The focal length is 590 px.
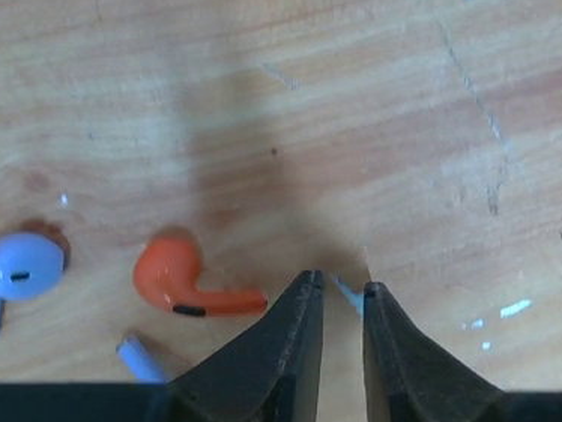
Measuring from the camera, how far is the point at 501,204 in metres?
0.15

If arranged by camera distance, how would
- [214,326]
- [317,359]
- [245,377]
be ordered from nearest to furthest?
[245,377] < [317,359] < [214,326]

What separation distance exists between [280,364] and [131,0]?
8.5 cm

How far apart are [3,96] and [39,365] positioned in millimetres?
68

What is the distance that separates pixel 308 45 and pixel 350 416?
10.2 cm

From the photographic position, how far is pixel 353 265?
0.15 metres

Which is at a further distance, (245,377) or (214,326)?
(214,326)

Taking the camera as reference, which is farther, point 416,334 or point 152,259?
point 152,259

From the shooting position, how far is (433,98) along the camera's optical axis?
0.14 meters

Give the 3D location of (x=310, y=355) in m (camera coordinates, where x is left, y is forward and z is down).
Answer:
(-0.006, 0.111, 0.027)

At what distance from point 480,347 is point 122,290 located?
0.317 feet

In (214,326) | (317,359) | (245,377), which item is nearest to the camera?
(245,377)

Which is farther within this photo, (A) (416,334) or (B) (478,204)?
(B) (478,204)

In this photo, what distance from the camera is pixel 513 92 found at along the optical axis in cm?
13.7

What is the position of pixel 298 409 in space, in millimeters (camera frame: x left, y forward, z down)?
(-3, 88, 30)

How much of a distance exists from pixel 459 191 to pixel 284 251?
46 mm

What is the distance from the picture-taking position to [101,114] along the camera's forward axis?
137 millimetres

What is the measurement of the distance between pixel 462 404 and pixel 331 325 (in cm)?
8.6

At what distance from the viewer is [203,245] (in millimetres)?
147

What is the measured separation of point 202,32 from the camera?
132 millimetres

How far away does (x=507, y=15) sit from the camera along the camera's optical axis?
131 mm

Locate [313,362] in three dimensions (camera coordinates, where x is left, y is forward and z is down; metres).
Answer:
(-0.007, 0.121, 0.031)

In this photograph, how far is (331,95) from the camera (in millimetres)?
136
